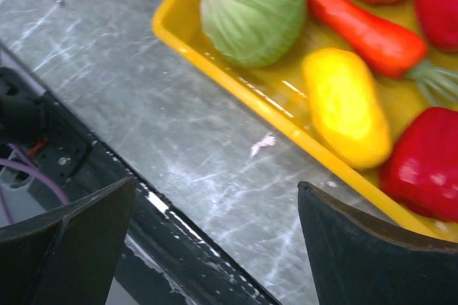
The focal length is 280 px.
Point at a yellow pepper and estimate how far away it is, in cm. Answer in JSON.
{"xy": [350, 123], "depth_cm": 23.0}
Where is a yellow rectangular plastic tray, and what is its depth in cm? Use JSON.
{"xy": [270, 89], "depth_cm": 30.3}
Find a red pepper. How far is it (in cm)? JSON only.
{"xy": [434, 177], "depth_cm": 20.4}
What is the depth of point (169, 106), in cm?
33.9
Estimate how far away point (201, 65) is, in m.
0.26
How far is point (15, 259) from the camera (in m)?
0.07
